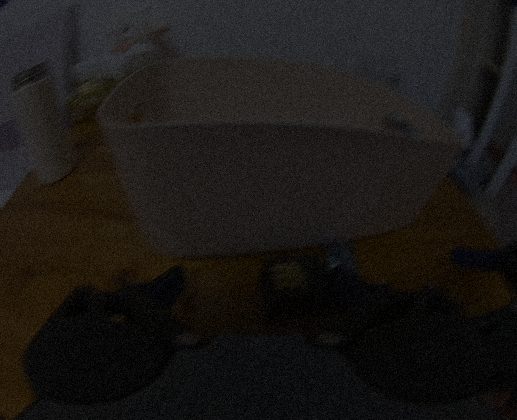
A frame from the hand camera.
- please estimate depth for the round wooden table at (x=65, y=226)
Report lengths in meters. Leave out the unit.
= 0.19
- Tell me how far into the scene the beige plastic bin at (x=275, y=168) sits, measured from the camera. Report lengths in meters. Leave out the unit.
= 0.12
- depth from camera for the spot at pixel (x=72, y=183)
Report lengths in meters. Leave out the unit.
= 0.23
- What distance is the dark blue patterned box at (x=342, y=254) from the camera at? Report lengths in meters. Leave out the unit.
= 0.18
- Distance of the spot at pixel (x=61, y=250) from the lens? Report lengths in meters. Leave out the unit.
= 0.17
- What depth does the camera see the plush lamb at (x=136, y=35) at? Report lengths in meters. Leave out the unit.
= 0.36
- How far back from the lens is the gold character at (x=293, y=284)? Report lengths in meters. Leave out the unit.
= 0.14
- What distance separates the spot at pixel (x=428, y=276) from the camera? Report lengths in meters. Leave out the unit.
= 0.19
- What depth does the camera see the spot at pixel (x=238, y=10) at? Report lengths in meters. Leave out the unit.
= 0.43
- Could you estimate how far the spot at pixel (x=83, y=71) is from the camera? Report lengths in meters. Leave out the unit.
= 0.32
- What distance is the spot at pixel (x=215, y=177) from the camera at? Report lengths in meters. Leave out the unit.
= 0.12
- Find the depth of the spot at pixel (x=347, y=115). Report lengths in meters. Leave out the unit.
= 0.32
